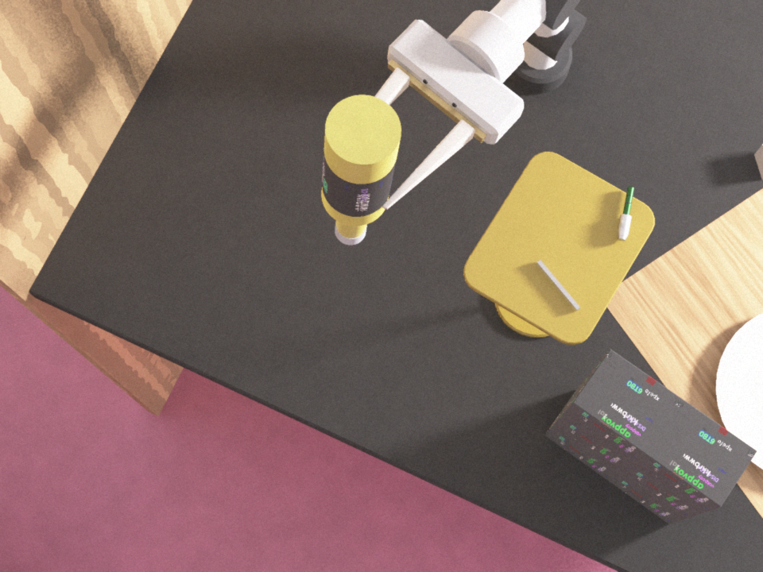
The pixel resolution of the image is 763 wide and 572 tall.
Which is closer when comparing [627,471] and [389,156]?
[389,156]

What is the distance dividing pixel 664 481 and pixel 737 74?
1.736 feet

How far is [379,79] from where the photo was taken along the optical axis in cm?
140.5

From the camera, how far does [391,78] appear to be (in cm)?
109.2

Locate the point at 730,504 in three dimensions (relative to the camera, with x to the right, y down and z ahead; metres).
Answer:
(0.366, 0.229, 1.276)

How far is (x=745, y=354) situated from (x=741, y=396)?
4.5 cm

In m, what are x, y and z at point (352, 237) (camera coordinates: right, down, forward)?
(-0.028, -0.046, 1.157)

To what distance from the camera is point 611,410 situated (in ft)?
3.595

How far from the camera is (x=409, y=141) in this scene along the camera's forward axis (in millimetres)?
1385

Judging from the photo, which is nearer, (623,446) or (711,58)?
(623,446)

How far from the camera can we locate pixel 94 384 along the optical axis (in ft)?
7.007

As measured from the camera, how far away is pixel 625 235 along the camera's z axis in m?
1.144

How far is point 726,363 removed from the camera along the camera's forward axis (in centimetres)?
130.0

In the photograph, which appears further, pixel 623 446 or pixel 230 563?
pixel 230 563

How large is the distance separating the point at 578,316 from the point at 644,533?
28.1 cm

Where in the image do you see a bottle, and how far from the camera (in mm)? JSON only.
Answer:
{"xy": [358, 163], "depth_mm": 950}

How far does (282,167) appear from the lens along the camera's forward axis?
1377 millimetres

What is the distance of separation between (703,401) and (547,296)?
277mm
